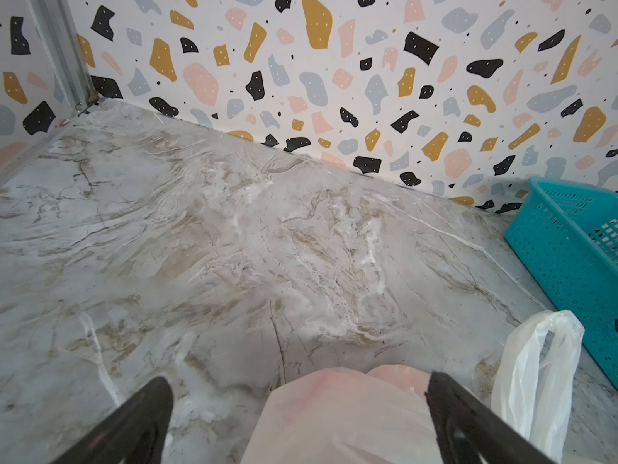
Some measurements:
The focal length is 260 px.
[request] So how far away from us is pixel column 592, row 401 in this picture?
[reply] about 34.1 cm
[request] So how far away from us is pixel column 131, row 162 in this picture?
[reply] about 36.7 cm
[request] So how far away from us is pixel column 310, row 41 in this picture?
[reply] about 40.5 cm
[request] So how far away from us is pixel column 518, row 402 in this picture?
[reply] about 18.4 cm
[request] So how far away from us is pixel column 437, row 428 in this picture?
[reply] about 8.3 cm
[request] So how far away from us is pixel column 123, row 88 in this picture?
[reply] about 45.4 cm
